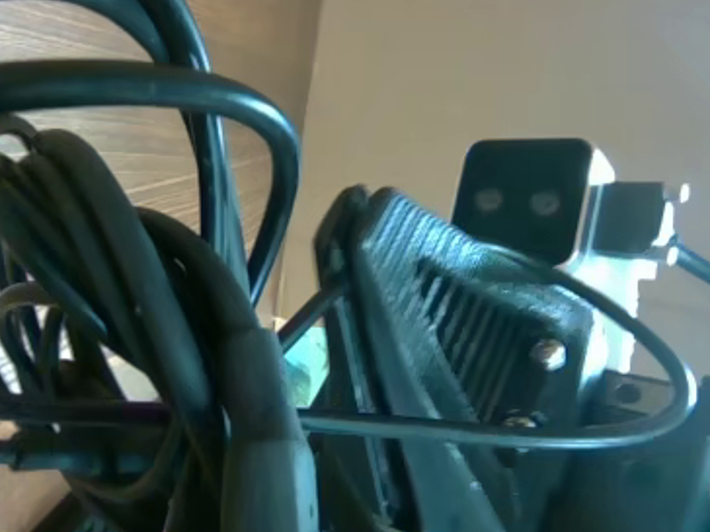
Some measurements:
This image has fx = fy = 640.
Depth estimate for the spot at pixel (640, 135), please. In centimetres, please. Round it. Just the number.
=> 86
Length of the straight line joining the spot at pixel (174, 147) and the spot at pixel (471, 291) in centimetres? Round it. Just the number.
=> 42
Can you tell how far the spot at pixel (697, 503) is from the camera in centimetres? Round it. Just the number.
=> 15
how far is it the spot at pixel (418, 151) to the spot at pixel (640, 135)
In centimetres, please. Round it. Just the number.
=> 28
Kindly provide the distance between the spot at pixel (697, 503) and the spot at pixel (560, 287). In centimetres, please. Round it. Just the number.
=> 5
From the camera, how far is the spot at pixel (418, 151) in centimetres? Round it. Just the number.
=> 91
